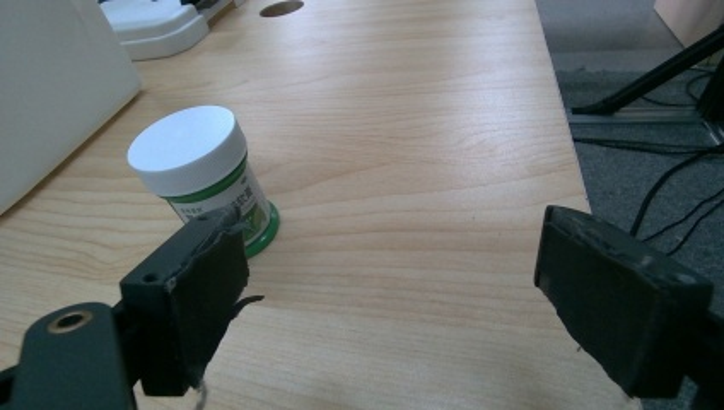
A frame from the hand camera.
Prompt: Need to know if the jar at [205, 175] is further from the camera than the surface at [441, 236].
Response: no

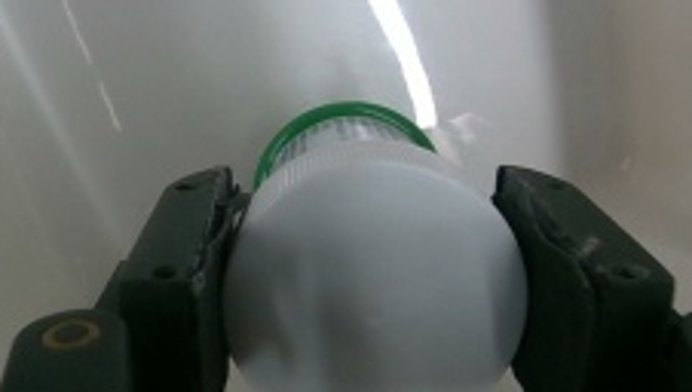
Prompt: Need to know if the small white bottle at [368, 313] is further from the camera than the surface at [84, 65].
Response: no

